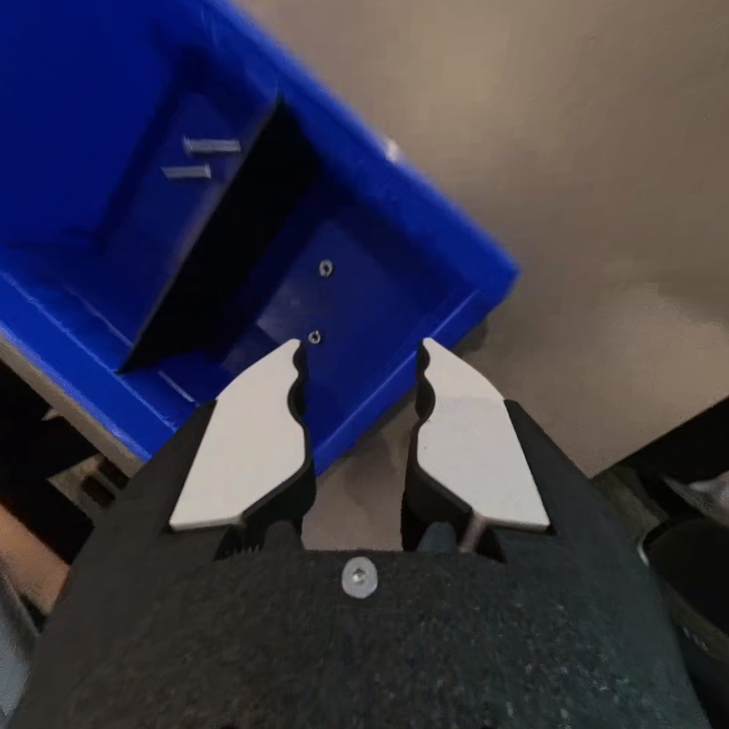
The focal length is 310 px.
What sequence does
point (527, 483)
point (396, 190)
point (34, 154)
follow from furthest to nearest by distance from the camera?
point (34, 154)
point (396, 190)
point (527, 483)

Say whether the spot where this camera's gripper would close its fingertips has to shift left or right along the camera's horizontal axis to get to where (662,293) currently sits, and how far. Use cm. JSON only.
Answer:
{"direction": "right", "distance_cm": 19.4}

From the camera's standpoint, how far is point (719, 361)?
0.657 ft

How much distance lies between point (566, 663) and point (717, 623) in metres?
0.435

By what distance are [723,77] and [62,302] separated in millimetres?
430

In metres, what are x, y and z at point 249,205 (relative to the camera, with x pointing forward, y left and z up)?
(0.186, 0.070, 0.096)

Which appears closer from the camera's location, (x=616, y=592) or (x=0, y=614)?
(x=616, y=592)

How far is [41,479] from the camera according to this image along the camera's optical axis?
0.337m

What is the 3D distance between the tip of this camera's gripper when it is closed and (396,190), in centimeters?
7.5

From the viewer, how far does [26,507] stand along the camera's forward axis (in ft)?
0.977

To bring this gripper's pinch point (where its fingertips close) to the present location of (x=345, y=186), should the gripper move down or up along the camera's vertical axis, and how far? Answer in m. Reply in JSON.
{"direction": "up", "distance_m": 0.117}

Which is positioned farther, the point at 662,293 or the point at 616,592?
the point at 662,293

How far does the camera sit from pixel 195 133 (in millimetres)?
231

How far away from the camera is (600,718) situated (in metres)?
0.037

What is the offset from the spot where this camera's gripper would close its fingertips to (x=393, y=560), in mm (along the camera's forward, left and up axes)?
(-92, -6, -42)

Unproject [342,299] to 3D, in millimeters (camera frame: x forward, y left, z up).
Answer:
(239, 17, 51)

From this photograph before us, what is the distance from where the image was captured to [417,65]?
0.196 meters

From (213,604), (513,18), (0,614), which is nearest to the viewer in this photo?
(213,604)

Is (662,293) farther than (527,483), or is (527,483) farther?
(662,293)

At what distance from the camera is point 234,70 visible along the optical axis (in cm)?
18.8

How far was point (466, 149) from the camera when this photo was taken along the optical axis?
201 mm

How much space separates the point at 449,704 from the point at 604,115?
27.4 cm

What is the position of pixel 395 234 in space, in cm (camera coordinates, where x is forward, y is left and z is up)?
(22.0, -2.2, 9.3)

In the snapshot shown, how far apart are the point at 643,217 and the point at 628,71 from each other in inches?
3.20

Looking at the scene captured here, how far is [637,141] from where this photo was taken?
18.3cm

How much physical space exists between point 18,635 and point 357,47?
50.8cm

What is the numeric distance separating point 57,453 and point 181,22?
48.2 cm
